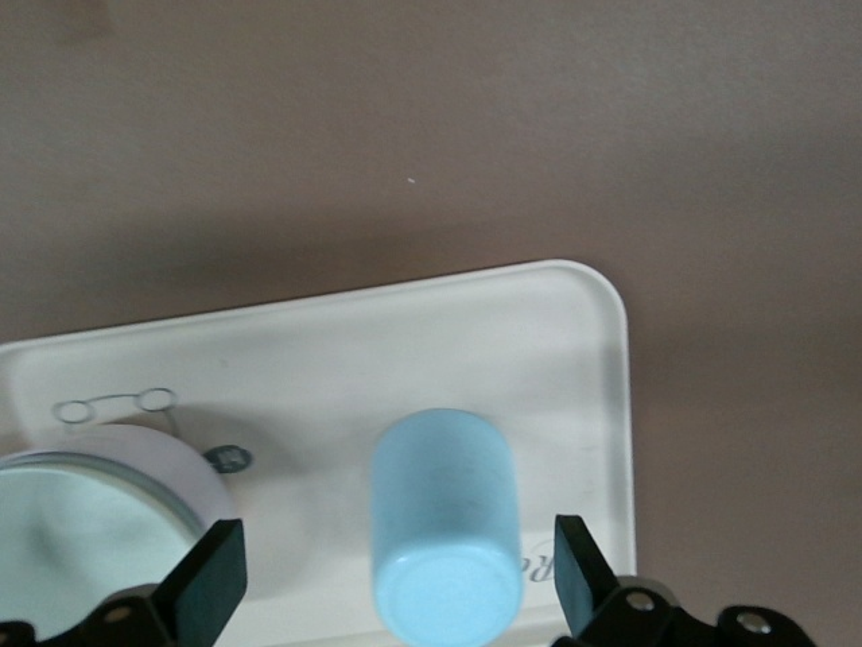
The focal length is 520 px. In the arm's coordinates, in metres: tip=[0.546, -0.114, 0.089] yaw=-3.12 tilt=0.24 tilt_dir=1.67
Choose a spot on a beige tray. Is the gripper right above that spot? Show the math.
Beige tray: pixel (591, 351)
Going straight down, the gripper lands at: (409, 395)
Offset right in the picture ≈ 0.088 m
Offset up in the picture ≈ 0.019 m
Picture right, in the arm's axes = (cos(yaw), sin(yaw)) = (cos(-3.12), sin(-3.12)) = (-1.000, -0.022)
Picture up, in the arm's axes = (-sin(yaw), cos(yaw)) = (0.022, -1.000)
Move = offset right * picture right + offset up * picture up = 0.088 * (-1.000, -0.022) + 0.019 * (0.022, -1.000) = (-0.088, -0.021) m
Target = tip + move = (0.546, -0.114) + (-0.088, -0.021) = (0.458, -0.135) m
Distance to move = sqrt((-0.088)^2 + (-0.021)^2) = 0.090 m
Lined up (within 0.02 m)? 0.090 >= 0.02, so no
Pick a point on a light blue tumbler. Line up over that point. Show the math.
Light blue tumbler: pixel (445, 533)
Going straight down, the gripper lands at: (409, 395)
Offset right in the picture ≈ 0.015 m
Offset up in the picture ≈ -0.017 m
Picture right, in the arm's axes = (cos(yaw), sin(yaw)) = (cos(-3.12), sin(-3.12)) = (-1.000, -0.022)
Picture up, in the arm's axes = (-sin(yaw), cos(yaw)) = (0.022, -1.000)
Move = offset right * picture right + offset up * picture up = 0.015 * (-1.000, -0.022) + (-0.017) * (0.022, -1.000) = (-0.015, 0.017) m
Target = tip + move = (0.546, -0.114) + (-0.015, 0.017) = (0.531, -0.097) m
Distance to move = sqrt((-0.015)^2 + 0.017^2) = 0.023 m
Lined up before the move (within 0.02 m)? 0.023 >= 0.02, so no
